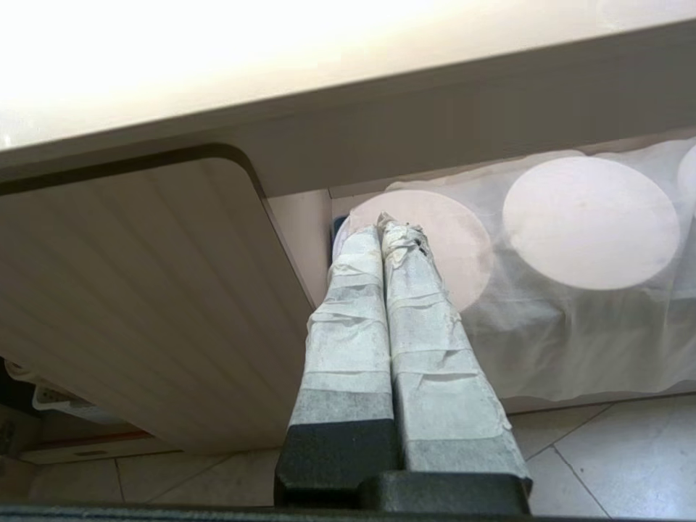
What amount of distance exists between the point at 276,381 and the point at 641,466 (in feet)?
2.481

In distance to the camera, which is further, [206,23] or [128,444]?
[128,444]

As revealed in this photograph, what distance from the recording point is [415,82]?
292 mm

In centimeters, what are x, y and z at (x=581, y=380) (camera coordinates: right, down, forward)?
(39.3, 20.1, 78.1)

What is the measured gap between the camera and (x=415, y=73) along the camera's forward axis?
28.8cm

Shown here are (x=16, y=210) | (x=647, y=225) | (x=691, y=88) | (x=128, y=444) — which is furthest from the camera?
(x=128, y=444)

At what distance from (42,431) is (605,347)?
1.213 meters

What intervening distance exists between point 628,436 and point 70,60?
1.117 m

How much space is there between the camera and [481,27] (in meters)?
0.301

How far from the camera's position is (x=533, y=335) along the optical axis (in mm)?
664

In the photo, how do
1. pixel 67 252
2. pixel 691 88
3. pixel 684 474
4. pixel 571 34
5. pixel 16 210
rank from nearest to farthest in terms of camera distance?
pixel 571 34 < pixel 691 88 < pixel 16 210 < pixel 67 252 < pixel 684 474

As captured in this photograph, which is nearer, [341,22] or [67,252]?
[341,22]

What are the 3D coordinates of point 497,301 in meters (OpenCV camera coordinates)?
(0.213, 0.057, 0.662)

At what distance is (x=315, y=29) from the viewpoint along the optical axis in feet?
1.091

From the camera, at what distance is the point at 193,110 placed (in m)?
0.300

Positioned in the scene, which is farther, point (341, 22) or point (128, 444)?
point (128, 444)

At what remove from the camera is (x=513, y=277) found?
26.65 inches

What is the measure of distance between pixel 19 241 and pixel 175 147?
17.7 centimetres

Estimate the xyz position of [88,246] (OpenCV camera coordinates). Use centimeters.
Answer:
(-22.6, -1.2, 39.8)

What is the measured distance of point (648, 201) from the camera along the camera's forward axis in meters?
0.687

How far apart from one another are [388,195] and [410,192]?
3.6 cm

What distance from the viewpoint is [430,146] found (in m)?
0.348

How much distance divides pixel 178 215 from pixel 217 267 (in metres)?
0.077
